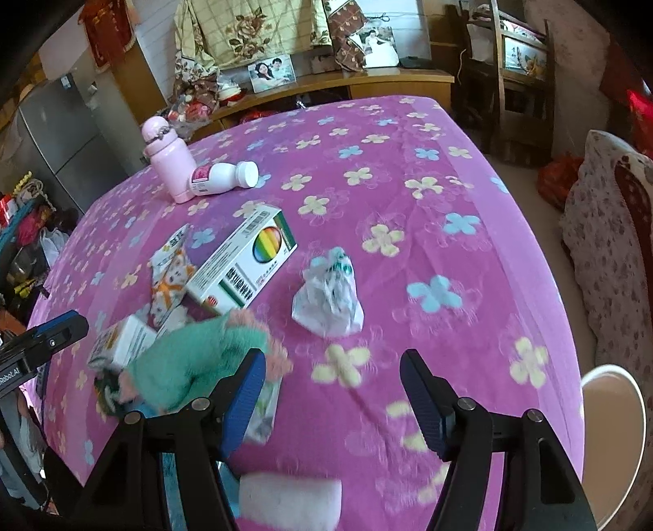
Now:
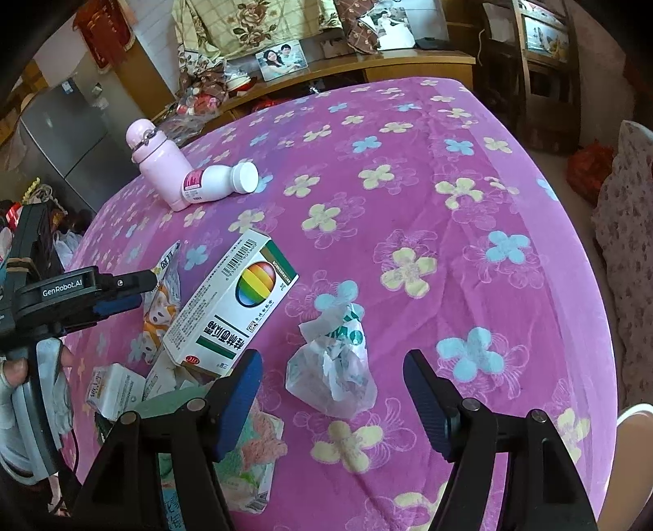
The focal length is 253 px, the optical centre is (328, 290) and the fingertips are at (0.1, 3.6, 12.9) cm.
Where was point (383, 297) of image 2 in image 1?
[364, 257]
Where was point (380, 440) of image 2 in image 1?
[369, 359]
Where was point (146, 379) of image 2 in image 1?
[157, 334]
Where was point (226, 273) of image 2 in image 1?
[245, 233]
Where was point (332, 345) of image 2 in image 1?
[329, 278]
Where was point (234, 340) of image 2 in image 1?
[245, 290]
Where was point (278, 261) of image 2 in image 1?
[284, 229]
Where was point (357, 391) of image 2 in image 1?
[348, 314]
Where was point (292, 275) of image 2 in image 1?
[292, 243]
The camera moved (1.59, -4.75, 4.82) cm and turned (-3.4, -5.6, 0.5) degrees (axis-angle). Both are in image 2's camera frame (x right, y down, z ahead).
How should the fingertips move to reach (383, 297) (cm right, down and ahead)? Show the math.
Same point in image 1: (364, 257)
Lens distortion: small
With the camera's turn undone = (364, 257) rotated by (3.4, 5.6, -0.5) degrees = (390, 240)
Disparity in y = 240 - 297 = -57 px
Pixels from centre = 240 - 290 = -50 px
Depth = (focal length · move down - pixels from centre · move ahead) / disparity = (253 · (-4.75) - (-50) · 4.82) / (-57) = (-1201.75 - (-241)) / (-57) = -960.75 / (-57) = 16.9 cm
Right of the camera = (x - centre x) · depth / focal length = (383 - 328) · 16.9 / 253 = 3.7 cm
Down from the camera = (y - centre y) · depth / focal length = (297 - 290) · 16.9 / 253 = 0.5 cm
Offset = (right, down, depth) - fingertips = (3.7, 0.5, 16.9) - (0.1, 3.6, 12.9) = (3.6, -3.1, 4.0) cm
Between the fingers? no
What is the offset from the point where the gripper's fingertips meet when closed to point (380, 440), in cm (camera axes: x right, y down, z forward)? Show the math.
Same point in image 1: (369, 359)
Lens distortion: too large to triangulate
Estimated depth ≈ 12.4 cm
Right of the camera ≈ 3.0 cm
Down from the camera ≈ 8.6 cm
Offset = (right, down, depth) - fingertips = (3.0, 8.6, 12.4) - (0.1, 3.6, 12.9) = (2.9, 5.0, -0.5) cm
Between the fingers? no
